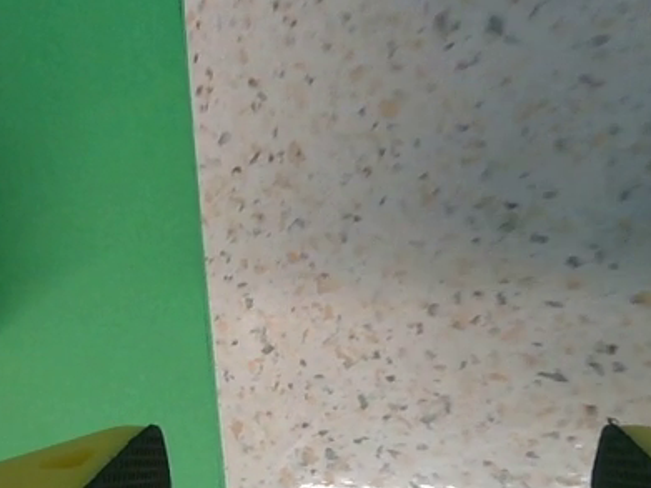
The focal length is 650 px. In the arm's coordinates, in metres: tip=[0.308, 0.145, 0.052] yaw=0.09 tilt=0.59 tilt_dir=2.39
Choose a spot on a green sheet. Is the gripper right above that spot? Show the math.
Green sheet: at (40, 85)
Spot straight below the gripper: (467, 379)
Offset right in the picture ≈ -0.119 m
Offset up in the picture ≈ 0.069 m
Picture right, in the arm's axes = (cos(yaw), sin(yaw)) = (cos(0.09), sin(0.09)) = (0.996, 0.090)
Picture up, in the arm's axes = (-sin(yaw), cos(yaw)) = (-0.090, 0.996)
Move = offset right × picture right + offset up × picture up = -0.119 × (0.996, 0.090) + 0.069 × (-0.090, 0.996) = (-0.125, 0.058) m
New position = tip + move = (0.308, 0.145) + (-0.125, 0.058) = (0.183, 0.203) m
Distance to move = √((-0.125)² + 0.058²) = 0.138 m
Lined up (within 0.02 m)? 0.138 ≥ 0.02, so no
